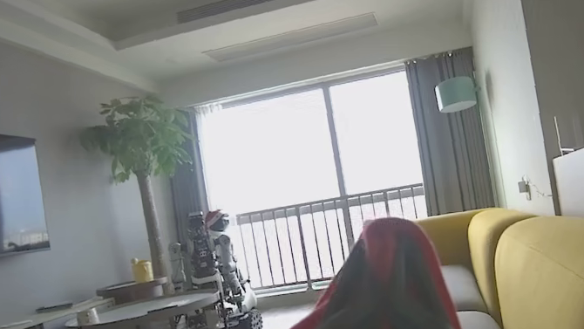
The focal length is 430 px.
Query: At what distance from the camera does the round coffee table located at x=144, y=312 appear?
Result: 242.5 cm
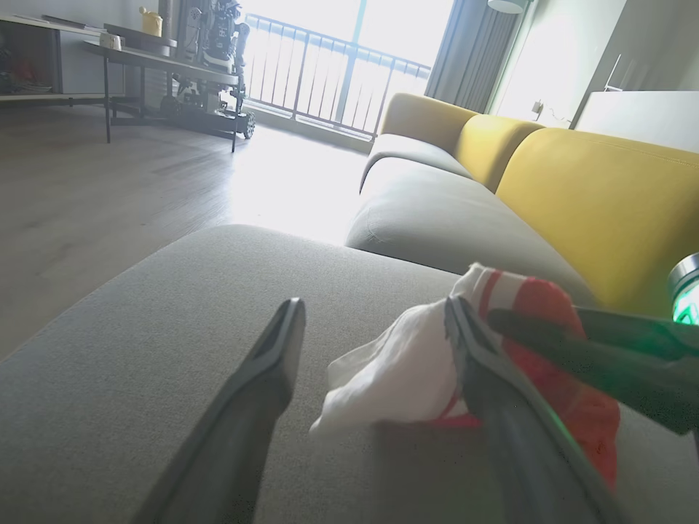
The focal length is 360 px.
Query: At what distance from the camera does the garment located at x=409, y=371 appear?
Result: 17.5 cm
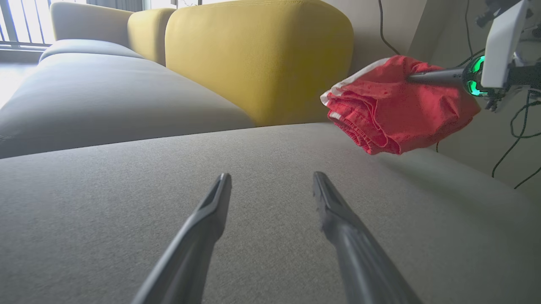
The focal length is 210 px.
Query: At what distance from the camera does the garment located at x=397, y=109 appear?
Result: 30.2 cm
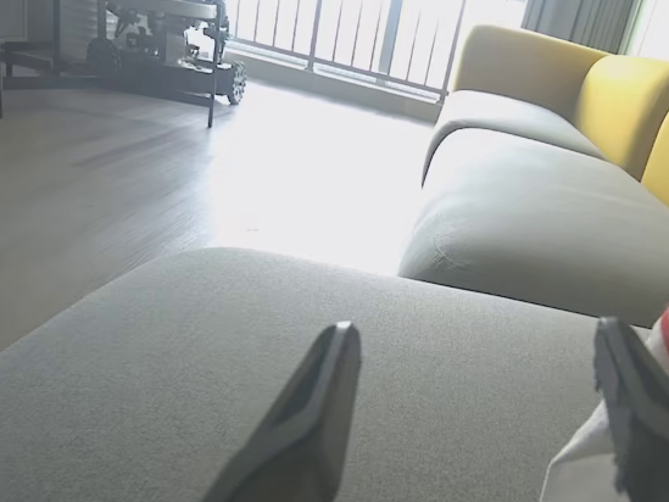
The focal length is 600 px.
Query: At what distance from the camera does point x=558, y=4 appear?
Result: 299.0 cm
